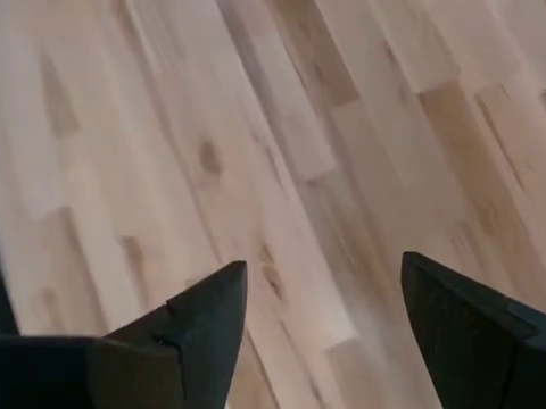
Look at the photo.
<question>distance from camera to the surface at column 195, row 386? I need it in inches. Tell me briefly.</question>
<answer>2.6 in.</answer>
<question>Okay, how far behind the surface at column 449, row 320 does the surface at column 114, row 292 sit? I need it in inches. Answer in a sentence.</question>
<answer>I'd say 11.4 in.</answer>
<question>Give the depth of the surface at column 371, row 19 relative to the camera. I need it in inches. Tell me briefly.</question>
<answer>Estimated at 13.3 in.</answer>
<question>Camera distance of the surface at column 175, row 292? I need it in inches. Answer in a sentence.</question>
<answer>That's 13.9 in.</answer>
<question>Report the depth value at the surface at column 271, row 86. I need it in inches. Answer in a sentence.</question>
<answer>It's 13.9 in away.</answer>
